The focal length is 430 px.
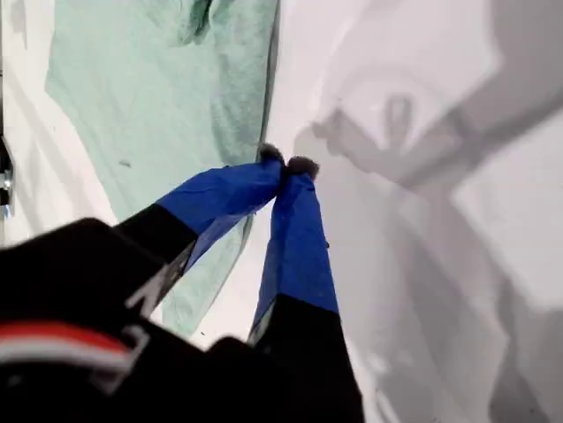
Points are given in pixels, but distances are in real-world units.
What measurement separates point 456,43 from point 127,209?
26.0 cm

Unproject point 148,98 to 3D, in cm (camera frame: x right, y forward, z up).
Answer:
(-8.4, 27.4, 7.1)

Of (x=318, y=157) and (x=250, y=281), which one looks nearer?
(x=318, y=157)

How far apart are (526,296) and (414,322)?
0.04m

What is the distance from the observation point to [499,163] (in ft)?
0.45

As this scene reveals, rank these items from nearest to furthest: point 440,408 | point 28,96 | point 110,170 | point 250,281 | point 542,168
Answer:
1. point 542,168
2. point 440,408
3. point 250,281
4. point 110,170
5. point 28,96

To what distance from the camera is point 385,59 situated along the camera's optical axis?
16.0cm

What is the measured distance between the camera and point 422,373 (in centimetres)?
16.9

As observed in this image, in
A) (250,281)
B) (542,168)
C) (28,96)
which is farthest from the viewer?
(28,96)

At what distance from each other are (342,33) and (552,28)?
0.07 m

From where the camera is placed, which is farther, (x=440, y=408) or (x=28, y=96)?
(x=28, y=96)

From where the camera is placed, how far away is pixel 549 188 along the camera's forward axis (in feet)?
0.42

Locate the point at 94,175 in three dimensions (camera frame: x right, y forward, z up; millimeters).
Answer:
(-161, 373, 31)

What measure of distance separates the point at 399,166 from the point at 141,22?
18.4cm

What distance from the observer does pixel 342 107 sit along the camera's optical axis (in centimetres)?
17.6

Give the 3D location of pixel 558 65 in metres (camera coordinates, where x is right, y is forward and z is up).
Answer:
(0.077, 0.123, 0.041)

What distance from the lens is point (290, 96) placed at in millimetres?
195

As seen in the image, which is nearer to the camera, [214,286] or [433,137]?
[433,137]

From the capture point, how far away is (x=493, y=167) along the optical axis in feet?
0.46

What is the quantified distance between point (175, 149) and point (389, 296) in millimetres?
157

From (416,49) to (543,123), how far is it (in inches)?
1.90

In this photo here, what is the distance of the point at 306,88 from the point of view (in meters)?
0.19

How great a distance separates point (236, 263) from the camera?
0.25m
